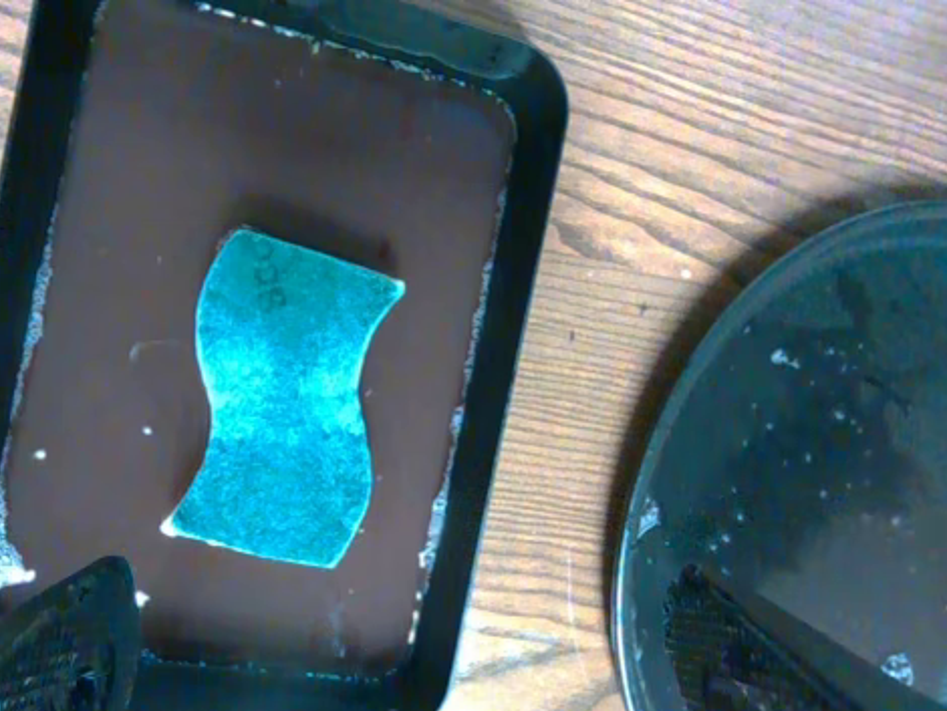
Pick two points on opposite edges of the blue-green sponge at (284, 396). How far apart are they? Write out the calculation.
Actual size ≈ 12.3 cm
Edges: (259, 557), (308, 250)
Apparent size = √((308 - 259)² + (557 - 250)²) = 311 px
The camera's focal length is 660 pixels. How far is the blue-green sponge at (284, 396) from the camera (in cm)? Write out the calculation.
Distance = focal length · actual size / apparent size = 660 · 12.3 / 311 = 26.1 cm
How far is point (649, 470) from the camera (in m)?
0.302
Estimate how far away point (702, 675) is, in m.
0.086
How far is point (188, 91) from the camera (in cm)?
25.4
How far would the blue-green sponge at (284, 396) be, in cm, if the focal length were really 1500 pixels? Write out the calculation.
Distance = focal length · actual size / apparent size = 1500 · 12.3 / 311 = 59.3 cm
